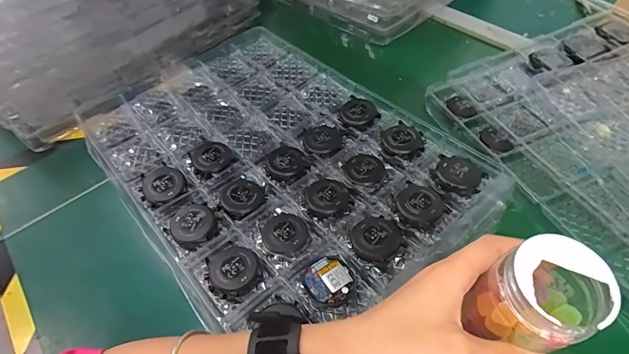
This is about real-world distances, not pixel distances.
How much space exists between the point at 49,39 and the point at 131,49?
3.98 inches

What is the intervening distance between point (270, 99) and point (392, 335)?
36.6 cm

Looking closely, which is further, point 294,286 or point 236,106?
point 236,106

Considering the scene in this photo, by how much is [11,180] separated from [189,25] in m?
0.342

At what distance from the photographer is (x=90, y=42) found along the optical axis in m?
0.508

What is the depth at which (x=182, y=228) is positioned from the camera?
1.159ft

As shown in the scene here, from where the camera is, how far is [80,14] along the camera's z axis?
1.647 ft

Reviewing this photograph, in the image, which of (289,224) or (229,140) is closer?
(289,224)

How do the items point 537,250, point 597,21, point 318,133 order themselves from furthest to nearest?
point 597,21
point 318,133
point 537,250

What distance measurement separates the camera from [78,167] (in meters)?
0.477

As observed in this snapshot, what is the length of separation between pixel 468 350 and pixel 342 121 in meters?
0.302

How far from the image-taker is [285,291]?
317mm

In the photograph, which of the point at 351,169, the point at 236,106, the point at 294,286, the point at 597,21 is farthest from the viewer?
the point at 597,21

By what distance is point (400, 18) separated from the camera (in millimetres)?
614

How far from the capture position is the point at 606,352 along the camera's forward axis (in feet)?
1.096

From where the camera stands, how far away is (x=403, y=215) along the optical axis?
351 mm

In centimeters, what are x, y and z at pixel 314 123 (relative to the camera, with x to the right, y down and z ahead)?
(0.0, -6.6, 45.6)

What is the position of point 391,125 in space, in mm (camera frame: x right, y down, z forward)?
(90, -60, 429)

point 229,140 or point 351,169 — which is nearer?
point 351,169

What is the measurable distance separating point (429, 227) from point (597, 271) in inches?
6.14

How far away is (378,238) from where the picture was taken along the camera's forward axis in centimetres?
32.9

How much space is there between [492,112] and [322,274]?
1.076ft

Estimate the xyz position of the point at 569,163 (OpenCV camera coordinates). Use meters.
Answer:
(0.288, -0.015, 0.415)
